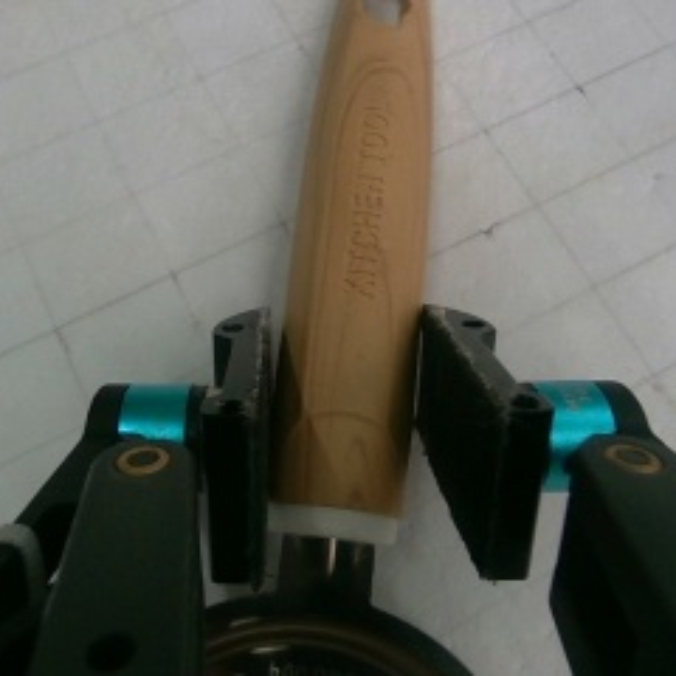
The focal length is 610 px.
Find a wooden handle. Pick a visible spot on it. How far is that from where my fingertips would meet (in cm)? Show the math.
Where the fingertips would meet: pixel (333, 372), depth ≈ 11.2 cm
Wooden handle: pixel (347, 359), depth ≈ 8.5 cm
Forward = object depth − fingertip depth = 8.5 − 11.2 = -2.7 cm
Right of the fingertips ≈ 0.0 cm
Down from the fingertips ≈ -0.3 cm
Straight-line distance = √(forward² + right² + down²) = √((-2.7)² + 0.0² + (-0.3)²) = 2.7 cm
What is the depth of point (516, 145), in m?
0.126
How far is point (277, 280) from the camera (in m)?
0.118
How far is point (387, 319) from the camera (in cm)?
8.8
